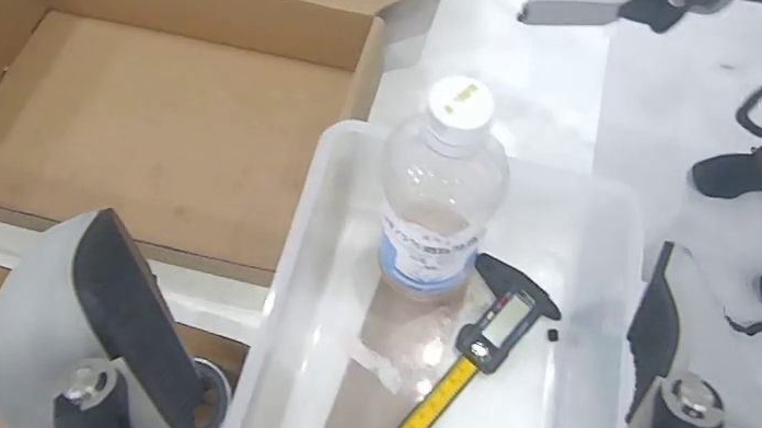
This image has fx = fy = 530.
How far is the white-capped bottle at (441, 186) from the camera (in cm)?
26.5
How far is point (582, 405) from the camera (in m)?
0.315
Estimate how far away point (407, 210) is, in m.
0.268
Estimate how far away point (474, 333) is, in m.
0.353
